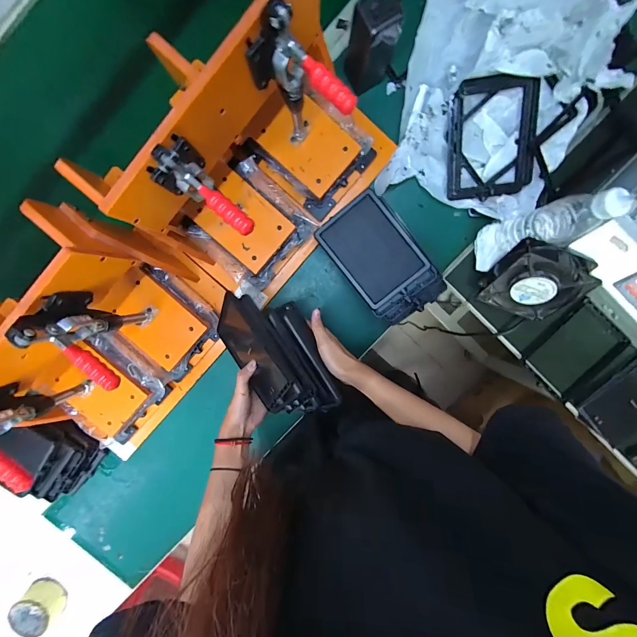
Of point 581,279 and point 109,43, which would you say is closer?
point 581,279

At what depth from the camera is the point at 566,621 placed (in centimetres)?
15.2

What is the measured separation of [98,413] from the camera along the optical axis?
0.540 metres

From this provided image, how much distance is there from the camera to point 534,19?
40.8cm

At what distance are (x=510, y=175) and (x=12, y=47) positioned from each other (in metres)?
0.904

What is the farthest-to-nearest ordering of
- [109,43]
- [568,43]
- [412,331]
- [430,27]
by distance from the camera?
1. [412,331]
2. [109,43]
3. [430,27]
4. [568,43]

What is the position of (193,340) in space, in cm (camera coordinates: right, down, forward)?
(-21.3, 3.7, 52.2)

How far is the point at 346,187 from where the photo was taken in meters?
0.521

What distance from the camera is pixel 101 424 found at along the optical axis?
1.770 feet

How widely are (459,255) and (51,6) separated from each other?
850mm

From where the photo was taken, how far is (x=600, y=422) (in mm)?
560

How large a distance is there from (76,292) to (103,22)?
580 millimetres

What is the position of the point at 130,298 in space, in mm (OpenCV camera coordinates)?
(-314, -33, 510)

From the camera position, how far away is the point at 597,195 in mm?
364

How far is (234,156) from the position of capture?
494 mm

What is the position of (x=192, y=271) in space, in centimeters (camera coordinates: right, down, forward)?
(-22.7, -8.5, 55.0)

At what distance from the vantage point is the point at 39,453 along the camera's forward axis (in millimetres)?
523

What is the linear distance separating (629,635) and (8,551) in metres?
1.456

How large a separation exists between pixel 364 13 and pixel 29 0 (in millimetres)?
588

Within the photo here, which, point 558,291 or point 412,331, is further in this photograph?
point 412,331

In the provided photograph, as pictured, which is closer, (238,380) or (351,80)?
(238,380)

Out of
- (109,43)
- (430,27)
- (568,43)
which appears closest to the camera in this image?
(568,43)

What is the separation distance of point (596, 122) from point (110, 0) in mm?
886
